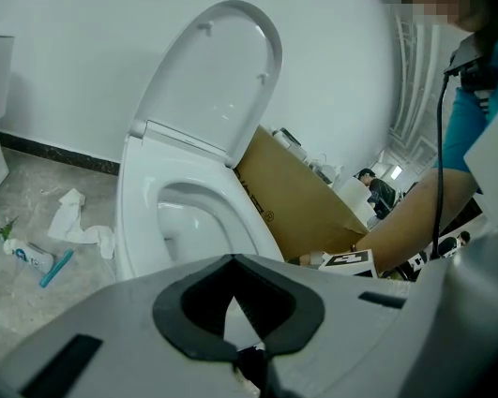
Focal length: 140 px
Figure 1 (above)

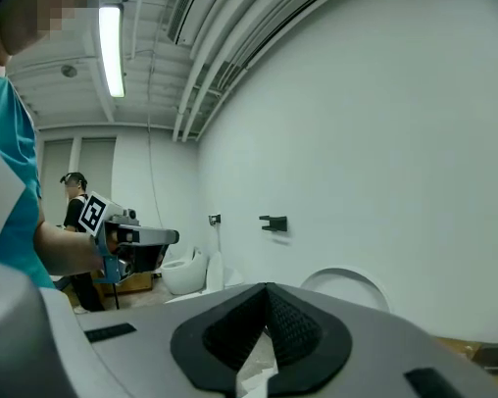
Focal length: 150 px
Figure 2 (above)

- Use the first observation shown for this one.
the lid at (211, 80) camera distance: 335mm
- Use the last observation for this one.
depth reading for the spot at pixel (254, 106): 1212mm
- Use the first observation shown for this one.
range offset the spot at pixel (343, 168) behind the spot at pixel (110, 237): 1683mm
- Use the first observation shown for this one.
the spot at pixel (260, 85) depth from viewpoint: 434mm
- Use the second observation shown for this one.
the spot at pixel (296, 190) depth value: 821mm
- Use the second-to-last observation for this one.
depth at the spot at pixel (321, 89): 816mm
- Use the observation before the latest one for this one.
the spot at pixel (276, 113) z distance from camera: 816mm
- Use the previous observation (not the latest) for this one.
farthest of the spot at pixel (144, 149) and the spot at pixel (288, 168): the spot at pixel (288, 168)
